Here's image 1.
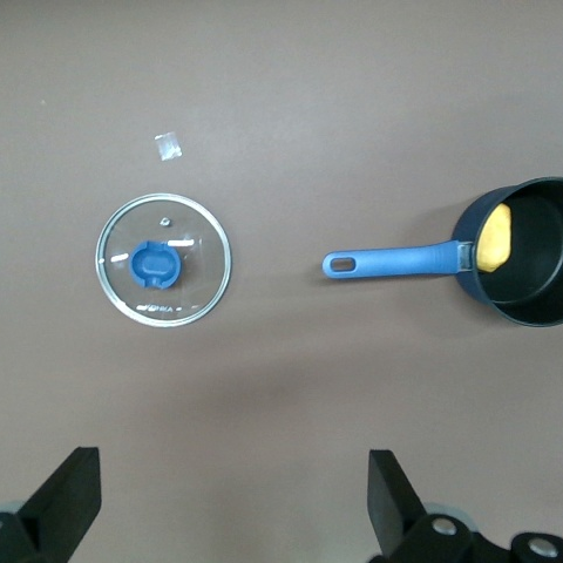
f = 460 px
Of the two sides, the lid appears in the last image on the left.
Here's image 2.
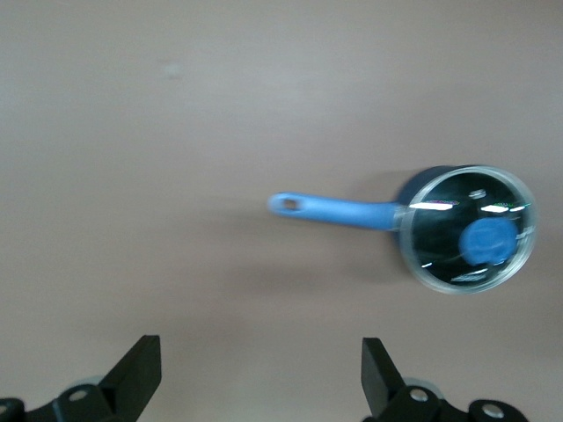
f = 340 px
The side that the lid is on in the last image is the right.
